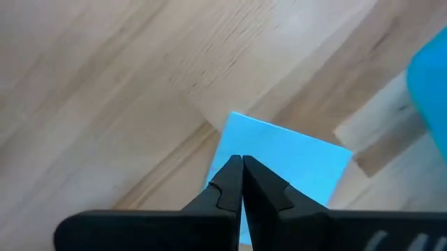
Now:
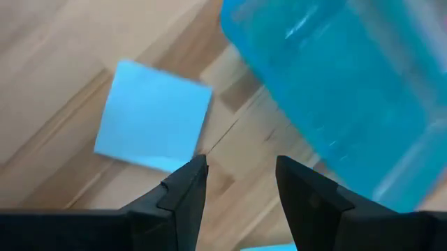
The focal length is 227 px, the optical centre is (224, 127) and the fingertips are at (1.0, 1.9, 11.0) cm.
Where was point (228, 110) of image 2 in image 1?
[363, 172]
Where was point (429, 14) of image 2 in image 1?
out of view
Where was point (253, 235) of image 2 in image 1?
out of view
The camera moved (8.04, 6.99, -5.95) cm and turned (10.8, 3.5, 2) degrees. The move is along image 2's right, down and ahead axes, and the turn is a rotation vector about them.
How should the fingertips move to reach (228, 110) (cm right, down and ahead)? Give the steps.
In image 1: (363, 172)
Lens distortion: small
Without the rotation = (363, 172) rotated by (-10.8, -3.5, -2) degrees = (354, 211)
Disparity in x = 354 − 228 = 126 px
Pixels from centre = 354 − 224 = 130 px
Depth = (focal length × move right − pixels from centre × move ahead) ÷ disparity = (227 × 8.04 − 130 × (-5.95)) ÷ 126 = (1825.08 − (-773.5)) ÷ 126 = 2598.58 ÷ 126 = 20.6 cm
Right of the camera = (x − centre x) × depth ÷ focal length = (228 − 224) × 20.6 ÷ 227 = 0.4 cm
Down from the camera = (y − centre y) × depth ÷ focal length = (110 − 127) × 20.6 ÷ 227 = -1.5 cm
From the fingertips = (right, down, depth) − fingertips = (0.4, -1.5, 20.6) − (1.0, 1.9, 11.0) = (-0.6, -3.4, 9.6) cm
Would the fingertips close on that exact spot? no
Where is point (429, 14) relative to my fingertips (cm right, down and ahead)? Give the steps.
In image 1: out of view, so can't triangulate
Depth ≈ 23.1 cm
Right of the camera ≈ 21.0 cm
Down from the camera ≈ -11.6 cm
From the fingertips = (right, down, depth) − fingertips = (21.0, -11.6, 23.1) − (1.0, 1.9, 11.0) = (20.0, -13.5, 12.1) cm
Would the fingertips close on that exact spot? no
